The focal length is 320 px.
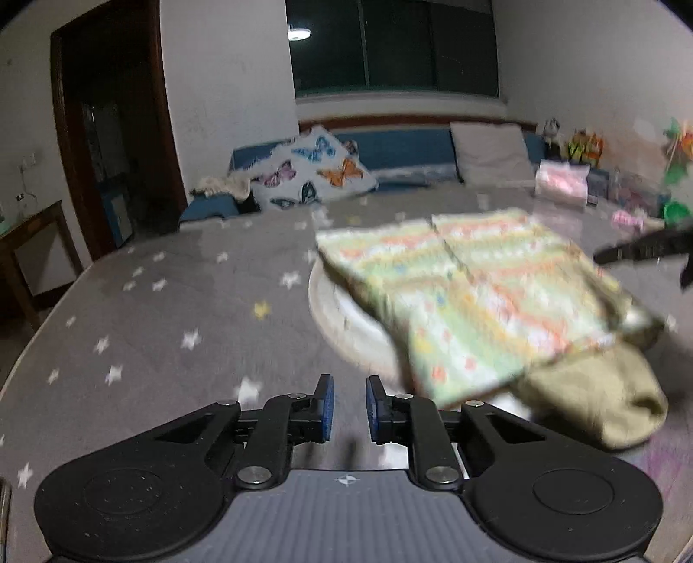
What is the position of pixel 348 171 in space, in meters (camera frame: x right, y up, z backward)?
(-0.004, 0.669, -1.528)

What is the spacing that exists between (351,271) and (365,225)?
0.16 metres

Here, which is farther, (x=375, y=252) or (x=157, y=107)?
(x=157, y=107)

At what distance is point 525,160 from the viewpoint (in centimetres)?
181.7

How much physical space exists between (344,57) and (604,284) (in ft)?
8.81

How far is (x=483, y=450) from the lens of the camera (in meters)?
0.07

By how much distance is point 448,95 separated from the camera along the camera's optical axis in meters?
2.24

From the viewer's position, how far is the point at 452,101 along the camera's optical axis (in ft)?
7.43

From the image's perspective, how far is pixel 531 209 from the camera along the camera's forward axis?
519 mm

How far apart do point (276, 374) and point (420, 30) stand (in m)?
3.09

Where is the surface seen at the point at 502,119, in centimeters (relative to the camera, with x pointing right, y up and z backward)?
(139.8, 169.9, -237.2)

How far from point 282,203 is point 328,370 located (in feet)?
4.30

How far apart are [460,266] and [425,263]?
0.04 meters

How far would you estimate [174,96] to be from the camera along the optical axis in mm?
1423

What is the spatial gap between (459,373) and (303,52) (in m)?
2.73

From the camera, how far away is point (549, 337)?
0.22 m

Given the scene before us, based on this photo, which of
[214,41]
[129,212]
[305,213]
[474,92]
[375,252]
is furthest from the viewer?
[129,212]

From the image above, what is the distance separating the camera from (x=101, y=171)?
2.61 meters

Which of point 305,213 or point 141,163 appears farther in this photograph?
point 141,163

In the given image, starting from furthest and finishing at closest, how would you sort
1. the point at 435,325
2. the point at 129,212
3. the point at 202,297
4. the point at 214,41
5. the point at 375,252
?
the point at 129,212
the point at 214,41
the point at 375,252
the point at 202,297
the point at 435,325

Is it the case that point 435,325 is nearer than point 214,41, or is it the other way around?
point 435,325

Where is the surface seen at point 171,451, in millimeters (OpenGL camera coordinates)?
(-41, -34, -62)

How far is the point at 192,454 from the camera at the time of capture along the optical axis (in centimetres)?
6.3
